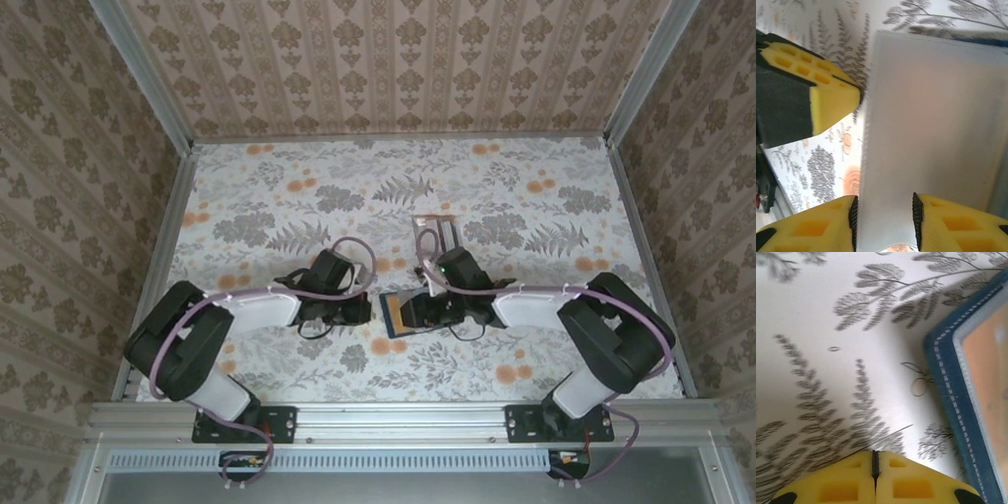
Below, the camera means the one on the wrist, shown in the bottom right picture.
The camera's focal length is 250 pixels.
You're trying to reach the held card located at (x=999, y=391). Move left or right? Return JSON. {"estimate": "right"}
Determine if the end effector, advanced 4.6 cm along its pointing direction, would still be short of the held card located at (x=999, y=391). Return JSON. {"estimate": false}
